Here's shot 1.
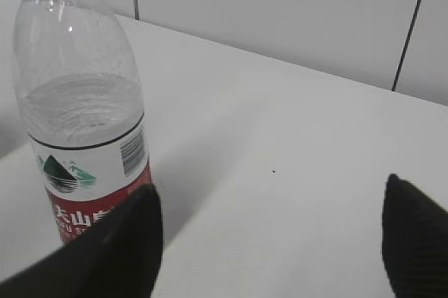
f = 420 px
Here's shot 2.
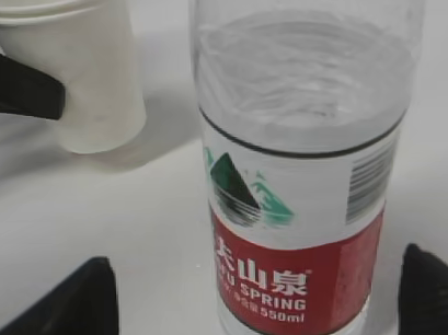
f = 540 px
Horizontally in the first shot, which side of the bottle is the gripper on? right
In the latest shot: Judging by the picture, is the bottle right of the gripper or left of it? right
